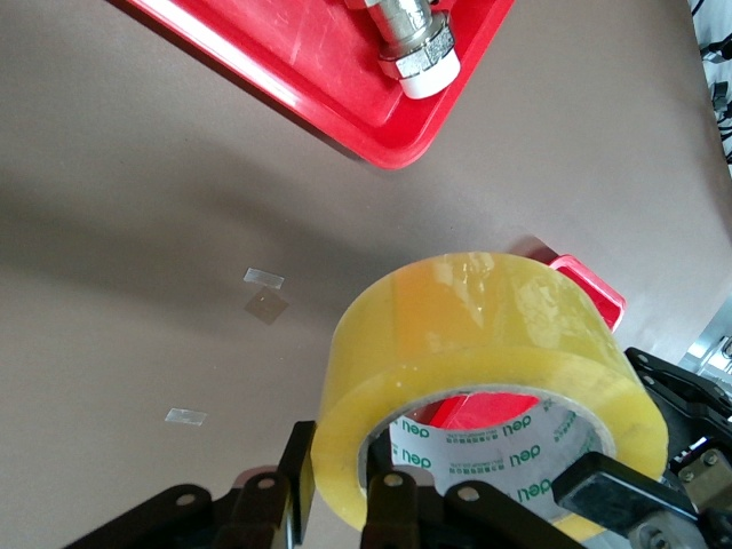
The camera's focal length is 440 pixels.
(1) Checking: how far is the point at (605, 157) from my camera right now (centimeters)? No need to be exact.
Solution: 50cm
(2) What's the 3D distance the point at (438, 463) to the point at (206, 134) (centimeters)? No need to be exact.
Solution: 22cm
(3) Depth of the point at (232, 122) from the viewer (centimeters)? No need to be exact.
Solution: 27cm
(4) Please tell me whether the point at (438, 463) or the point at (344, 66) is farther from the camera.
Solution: the point at (344, 66)
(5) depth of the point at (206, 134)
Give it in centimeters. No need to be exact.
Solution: 27cm
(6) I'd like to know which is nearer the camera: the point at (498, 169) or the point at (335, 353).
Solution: the point at (335, 353)
